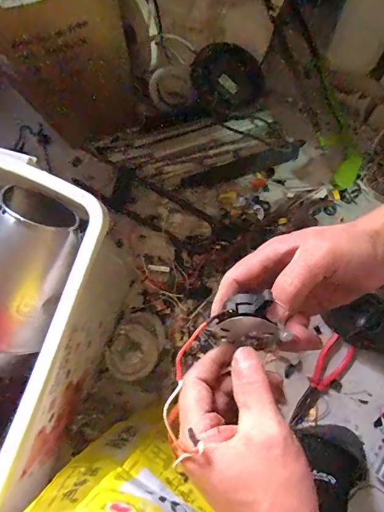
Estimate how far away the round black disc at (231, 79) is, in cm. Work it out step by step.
Edge pixels: (227, 42), (227, 116)
Real size ≈ 14.8 cm
Size in pixels = 116 - 42 = 74 px
Focal length ≈ 370 px
Depth = focal length * real size / size in pixels = 370 * 14.8 / 74 = 74.0 cm
